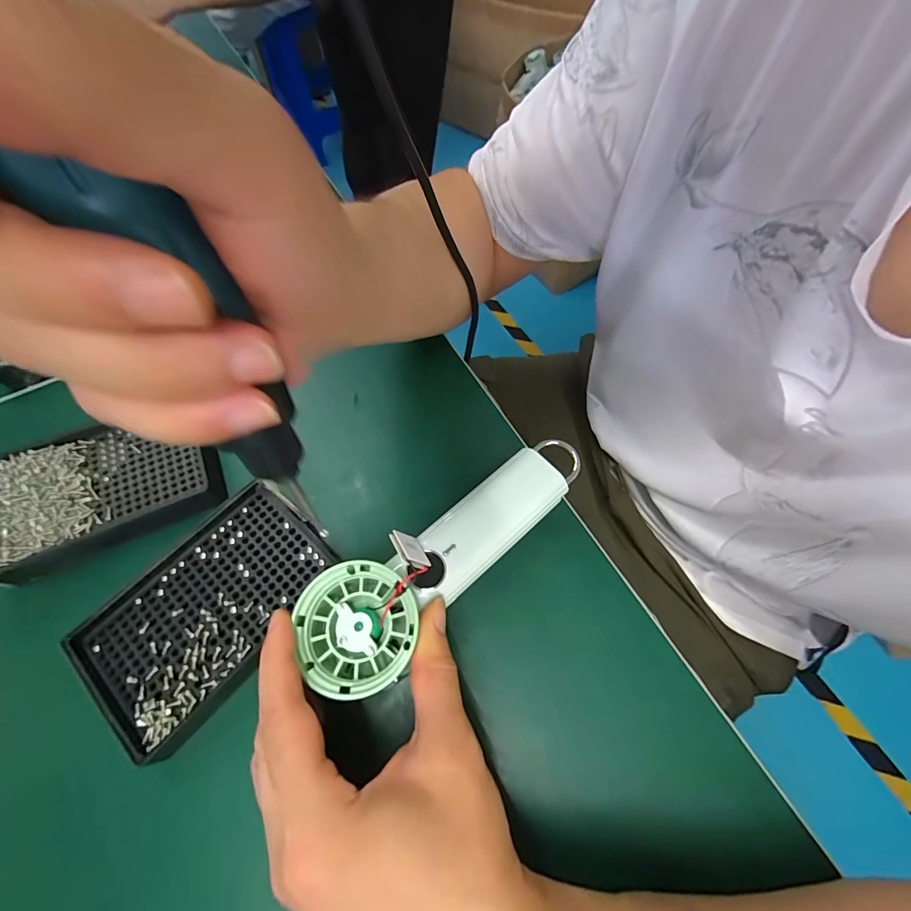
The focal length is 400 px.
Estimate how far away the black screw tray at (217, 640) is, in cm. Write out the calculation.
Opposite edges: (100, 709), (315, 527)
Real size ≈ 16.9 cm
Apparent size = √((315 - 100)² + (709 - 527)²) = 282 px
Depth = focal length × real size / apparent size = 400 × 16.9 / 282 = 24.0 cm
